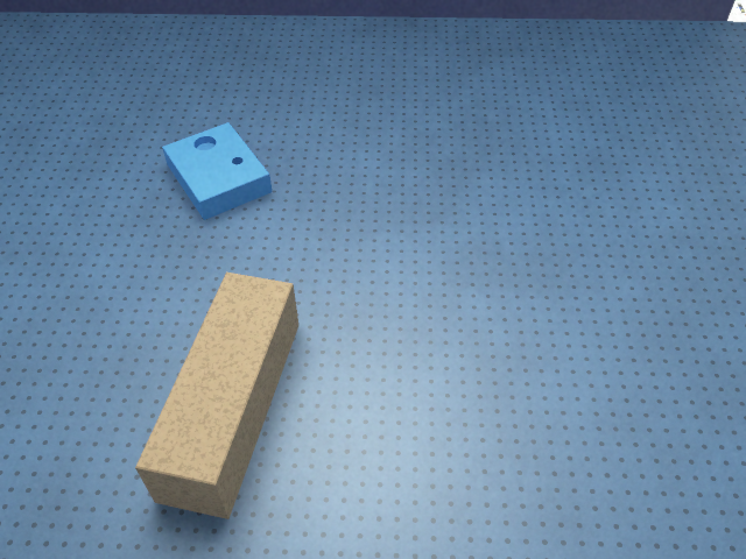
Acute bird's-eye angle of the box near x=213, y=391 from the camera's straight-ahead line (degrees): 13°
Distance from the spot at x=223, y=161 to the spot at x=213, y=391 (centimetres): 22 cm
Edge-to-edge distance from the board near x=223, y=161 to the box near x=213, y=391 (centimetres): 9 cm
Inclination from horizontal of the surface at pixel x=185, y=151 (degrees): 0°
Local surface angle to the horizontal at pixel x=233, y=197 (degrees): 90°
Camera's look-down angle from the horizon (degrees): 50°
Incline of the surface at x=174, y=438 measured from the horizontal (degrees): 0°
